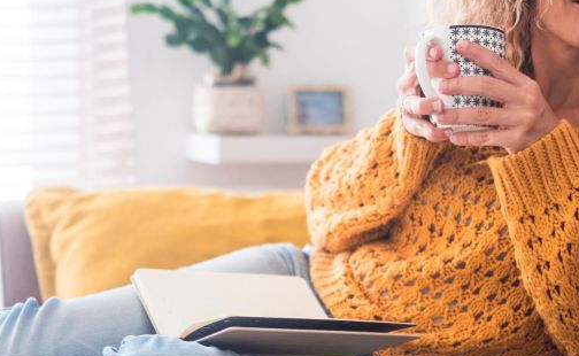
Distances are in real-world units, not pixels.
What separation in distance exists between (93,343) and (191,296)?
141 mm

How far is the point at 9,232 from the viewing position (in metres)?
1.81

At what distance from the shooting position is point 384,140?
1.40 metres

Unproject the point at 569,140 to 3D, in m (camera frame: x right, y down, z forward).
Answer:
(0.33, -0.04, 1.18)

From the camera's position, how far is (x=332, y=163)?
1546mm

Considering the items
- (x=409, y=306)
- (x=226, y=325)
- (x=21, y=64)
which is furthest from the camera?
(x=21, y=64)

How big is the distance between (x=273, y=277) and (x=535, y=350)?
0.38m

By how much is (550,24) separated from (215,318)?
60cm

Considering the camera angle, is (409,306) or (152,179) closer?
(409,306)

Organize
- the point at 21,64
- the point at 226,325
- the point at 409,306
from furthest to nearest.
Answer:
the point at 21,64 → the point at 409,306 → the point at 226,325

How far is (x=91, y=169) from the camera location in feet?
9.08

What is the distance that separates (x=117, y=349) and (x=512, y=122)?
1.81 ft

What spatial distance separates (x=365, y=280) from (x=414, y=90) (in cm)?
27

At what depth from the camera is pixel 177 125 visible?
301 centimetres

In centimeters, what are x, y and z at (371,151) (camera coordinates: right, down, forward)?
(12, -4, 141)

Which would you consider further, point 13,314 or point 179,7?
point 179,7

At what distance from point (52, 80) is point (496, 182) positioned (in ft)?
5.92

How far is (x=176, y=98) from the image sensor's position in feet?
9.81

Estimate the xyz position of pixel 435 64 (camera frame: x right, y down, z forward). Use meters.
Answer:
(0.16, -0.13, 1.11)

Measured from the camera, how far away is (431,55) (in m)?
1.11

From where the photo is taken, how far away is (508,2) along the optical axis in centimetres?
137

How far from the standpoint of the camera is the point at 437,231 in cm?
131

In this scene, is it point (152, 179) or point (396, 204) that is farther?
point (152, 179)
